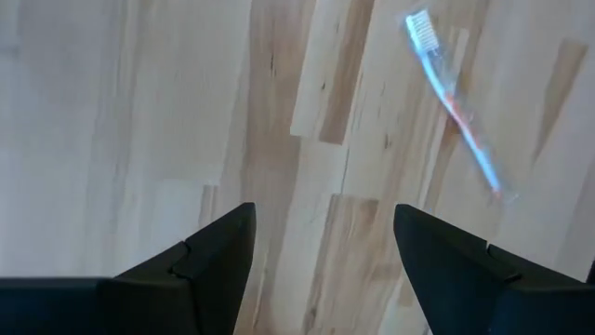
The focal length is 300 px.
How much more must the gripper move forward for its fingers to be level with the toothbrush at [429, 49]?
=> Approx. 6.2 in.
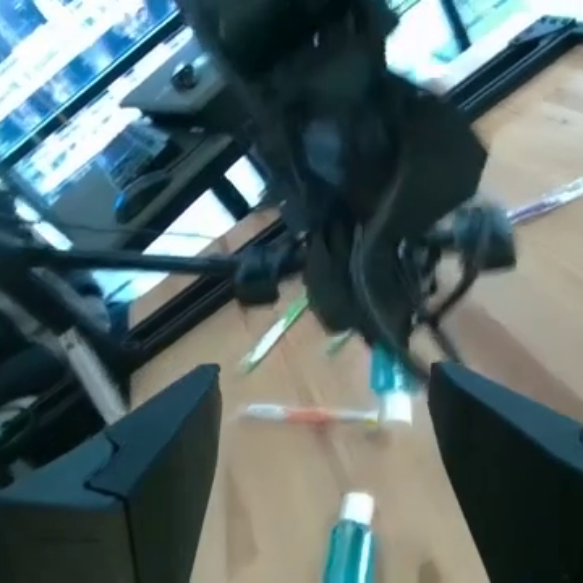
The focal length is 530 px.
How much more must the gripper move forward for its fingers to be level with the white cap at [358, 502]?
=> Approx. 8.4 in.
